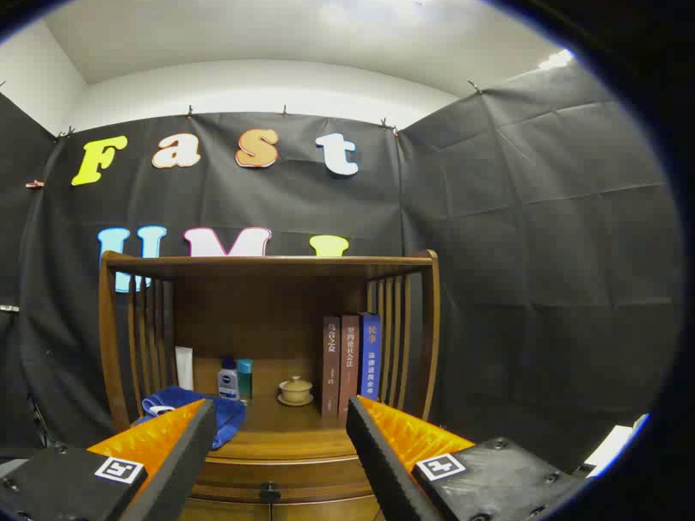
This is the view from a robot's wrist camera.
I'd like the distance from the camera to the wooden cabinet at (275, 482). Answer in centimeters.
32.1 cm
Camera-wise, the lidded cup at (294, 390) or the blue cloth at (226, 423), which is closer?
the blue cloth
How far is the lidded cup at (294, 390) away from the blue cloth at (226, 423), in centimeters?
20.8 cm
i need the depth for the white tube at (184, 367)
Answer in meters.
0.559 m
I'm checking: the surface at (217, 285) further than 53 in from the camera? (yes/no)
no
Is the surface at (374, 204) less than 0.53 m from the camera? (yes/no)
no
